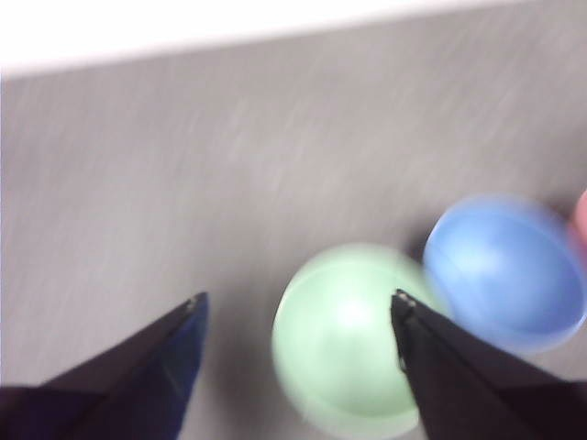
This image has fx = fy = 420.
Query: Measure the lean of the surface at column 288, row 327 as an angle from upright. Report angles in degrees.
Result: 21
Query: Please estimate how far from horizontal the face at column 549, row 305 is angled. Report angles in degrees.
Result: 63
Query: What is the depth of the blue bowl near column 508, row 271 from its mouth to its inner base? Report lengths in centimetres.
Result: 7
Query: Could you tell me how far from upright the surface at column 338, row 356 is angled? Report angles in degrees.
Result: 84
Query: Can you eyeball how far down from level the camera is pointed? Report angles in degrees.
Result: 54
